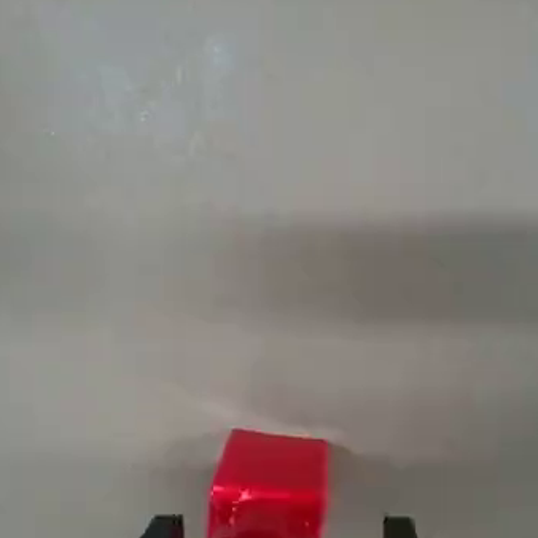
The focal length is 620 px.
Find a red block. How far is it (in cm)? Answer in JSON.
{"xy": [271, 486], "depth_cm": 16.3}
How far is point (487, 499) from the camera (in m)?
0.199
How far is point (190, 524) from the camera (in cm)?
20.3
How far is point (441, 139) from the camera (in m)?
0.171
